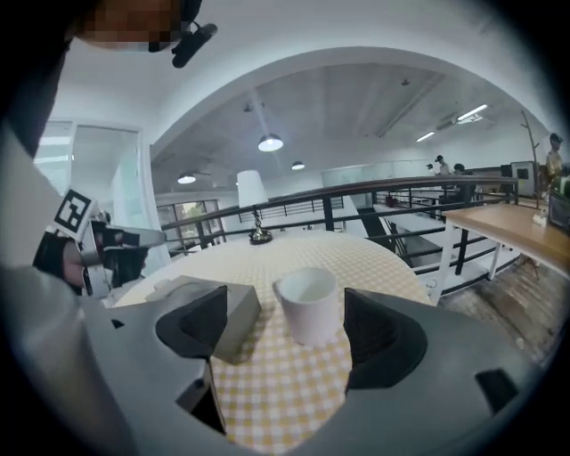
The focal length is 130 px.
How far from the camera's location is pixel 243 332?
0.174 metres

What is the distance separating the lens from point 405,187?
0.741 meters

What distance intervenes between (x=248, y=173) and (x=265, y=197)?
0.148 meters

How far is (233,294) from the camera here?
8.05 inches

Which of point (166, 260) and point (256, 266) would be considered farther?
point (166, 260)

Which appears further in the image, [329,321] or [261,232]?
[261,232]

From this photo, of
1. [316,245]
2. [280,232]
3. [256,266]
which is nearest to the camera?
[256,266]

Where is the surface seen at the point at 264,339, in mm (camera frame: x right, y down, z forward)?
(-32, 180, 172)

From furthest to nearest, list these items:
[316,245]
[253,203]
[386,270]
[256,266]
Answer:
[253,203] > [316,245] > [256,266] > [386,270]

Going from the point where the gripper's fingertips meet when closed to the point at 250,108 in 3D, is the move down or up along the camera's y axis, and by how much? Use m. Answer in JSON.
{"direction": "up", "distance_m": 2.366}

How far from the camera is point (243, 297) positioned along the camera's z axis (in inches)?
7.74

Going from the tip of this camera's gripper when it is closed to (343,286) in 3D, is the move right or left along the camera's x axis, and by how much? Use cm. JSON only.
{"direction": "right", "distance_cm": 13.6}

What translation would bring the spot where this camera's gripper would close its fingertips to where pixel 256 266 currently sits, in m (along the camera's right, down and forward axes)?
(-0.094, 0.089, 0.337)

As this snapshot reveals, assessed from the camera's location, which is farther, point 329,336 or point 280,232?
point 280,232

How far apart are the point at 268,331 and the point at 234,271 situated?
0.934ft

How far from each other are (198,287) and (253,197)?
1.584 ft

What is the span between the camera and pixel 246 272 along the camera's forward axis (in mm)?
411

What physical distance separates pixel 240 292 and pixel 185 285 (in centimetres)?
15.7

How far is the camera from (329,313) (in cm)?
14.2

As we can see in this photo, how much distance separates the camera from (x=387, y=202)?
4.202 metres

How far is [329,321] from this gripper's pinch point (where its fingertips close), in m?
0.098

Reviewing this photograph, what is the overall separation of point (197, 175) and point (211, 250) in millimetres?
4089

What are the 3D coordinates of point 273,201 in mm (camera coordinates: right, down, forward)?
(-87, -177, 994)

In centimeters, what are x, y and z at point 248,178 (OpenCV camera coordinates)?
(-18.5, -23.2, 63.2)

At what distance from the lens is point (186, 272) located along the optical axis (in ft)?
1.536

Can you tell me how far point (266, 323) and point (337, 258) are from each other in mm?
287

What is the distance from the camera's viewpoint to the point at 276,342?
16.6 centimetres
